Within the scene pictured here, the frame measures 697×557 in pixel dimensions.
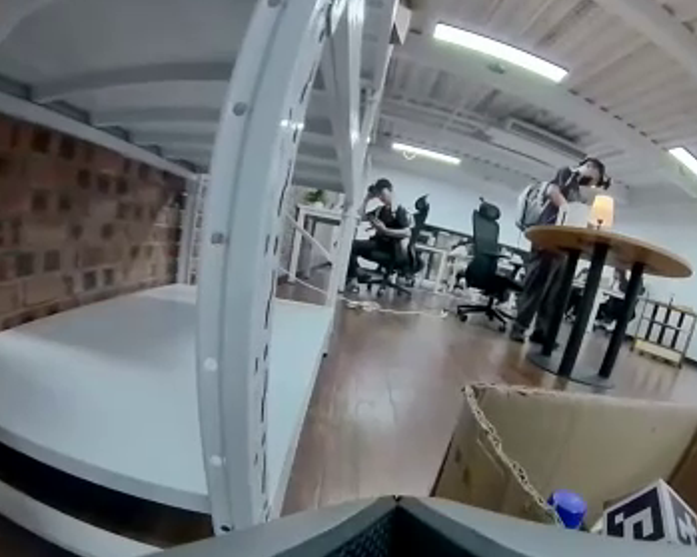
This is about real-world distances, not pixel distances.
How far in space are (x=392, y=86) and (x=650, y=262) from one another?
400.1 centimetres

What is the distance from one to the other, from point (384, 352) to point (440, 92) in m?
3.977

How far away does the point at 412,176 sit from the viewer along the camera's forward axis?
4.836m

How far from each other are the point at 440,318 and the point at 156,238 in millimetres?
1949

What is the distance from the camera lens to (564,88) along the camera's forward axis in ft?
9.146

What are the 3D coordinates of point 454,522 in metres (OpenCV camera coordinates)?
(0.029, 0.071, 0.067)

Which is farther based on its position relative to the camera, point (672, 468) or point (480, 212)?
point (480, 212)

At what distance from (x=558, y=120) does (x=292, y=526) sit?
481.3 cm

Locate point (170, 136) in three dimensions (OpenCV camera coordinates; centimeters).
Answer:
(-40.7, -33.0, 65.0)

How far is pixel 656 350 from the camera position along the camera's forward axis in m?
2.297

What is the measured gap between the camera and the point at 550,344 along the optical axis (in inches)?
64.18

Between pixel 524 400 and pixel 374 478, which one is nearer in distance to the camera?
pixel 524 400

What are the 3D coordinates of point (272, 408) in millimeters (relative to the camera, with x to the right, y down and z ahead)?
(-92, 148, 331)

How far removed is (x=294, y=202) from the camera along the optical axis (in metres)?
2.757

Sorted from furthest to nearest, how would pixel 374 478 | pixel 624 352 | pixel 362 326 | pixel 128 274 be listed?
pixel 624 352 → pixel 362 326 → pixel 128 274 → pixel 374 478

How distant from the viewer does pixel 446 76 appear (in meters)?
3.392

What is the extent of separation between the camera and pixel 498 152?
4286 millimetres

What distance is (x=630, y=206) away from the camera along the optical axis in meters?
3.853

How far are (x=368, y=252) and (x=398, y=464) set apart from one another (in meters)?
2.627

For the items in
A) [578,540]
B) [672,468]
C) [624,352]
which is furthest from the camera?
[624,352]

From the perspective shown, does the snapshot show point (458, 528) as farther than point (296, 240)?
No

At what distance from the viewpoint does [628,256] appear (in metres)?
1.123

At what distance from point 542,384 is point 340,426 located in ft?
3.187
